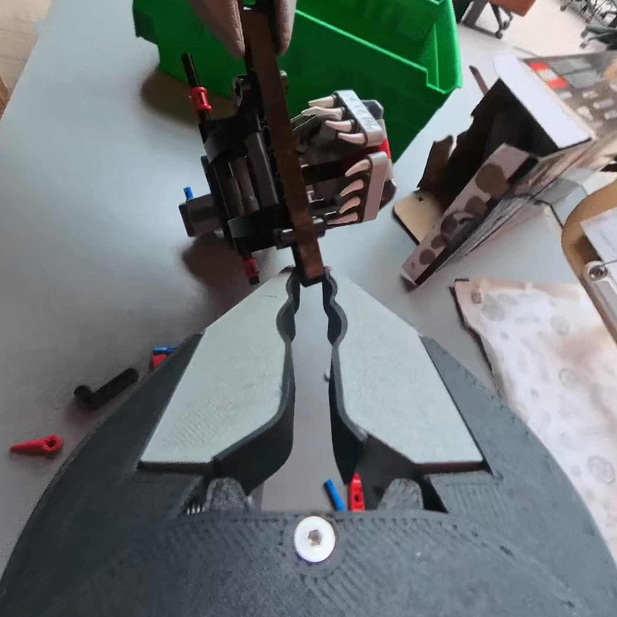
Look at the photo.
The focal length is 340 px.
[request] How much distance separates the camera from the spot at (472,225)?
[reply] About 254 mm.
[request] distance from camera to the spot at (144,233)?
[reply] About 261 mm.
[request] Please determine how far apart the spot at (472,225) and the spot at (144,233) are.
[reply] About 246 mm.
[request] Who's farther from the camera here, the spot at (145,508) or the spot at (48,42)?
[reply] The spot at (48,42).
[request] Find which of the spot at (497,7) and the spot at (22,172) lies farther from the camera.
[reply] The spot at (497,7).
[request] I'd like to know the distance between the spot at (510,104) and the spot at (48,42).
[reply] About 429 mm.
